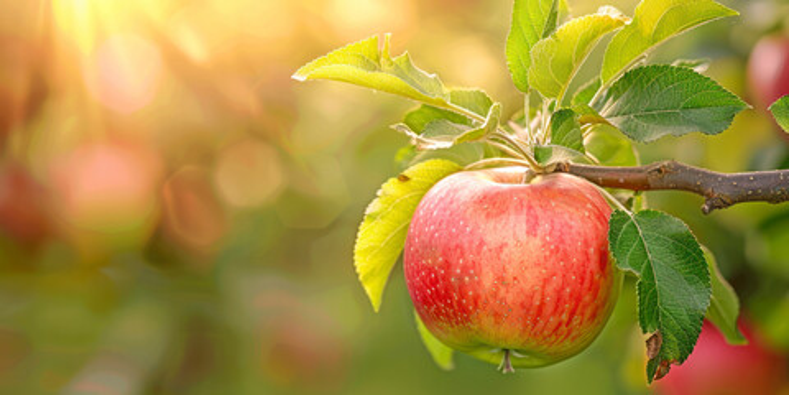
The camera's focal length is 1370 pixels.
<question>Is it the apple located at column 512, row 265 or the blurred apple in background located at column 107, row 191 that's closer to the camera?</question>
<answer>the apple</answer>
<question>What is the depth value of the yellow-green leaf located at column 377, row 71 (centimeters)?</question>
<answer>about 50.6 centimetres</answer>
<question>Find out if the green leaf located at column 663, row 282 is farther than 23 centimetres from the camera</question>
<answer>yes</answer>
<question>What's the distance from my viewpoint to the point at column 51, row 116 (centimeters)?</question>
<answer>about 92.5 centimetres</answer>
